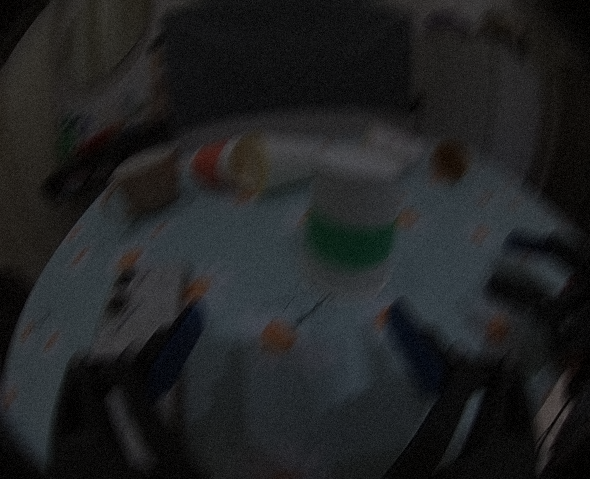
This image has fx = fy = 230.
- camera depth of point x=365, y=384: 106 millimetres
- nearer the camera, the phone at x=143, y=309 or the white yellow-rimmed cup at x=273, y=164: the phone
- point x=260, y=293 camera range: 162 millimetres
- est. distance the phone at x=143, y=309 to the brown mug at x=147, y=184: 165 millimetres
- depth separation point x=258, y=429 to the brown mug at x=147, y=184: 139 millimetres
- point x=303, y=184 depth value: 296 millimetres
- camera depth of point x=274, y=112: 867 millimetres
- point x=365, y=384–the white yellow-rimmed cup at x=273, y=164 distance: 222 millimetres
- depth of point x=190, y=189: 308 millimetres
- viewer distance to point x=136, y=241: 216 millimetres
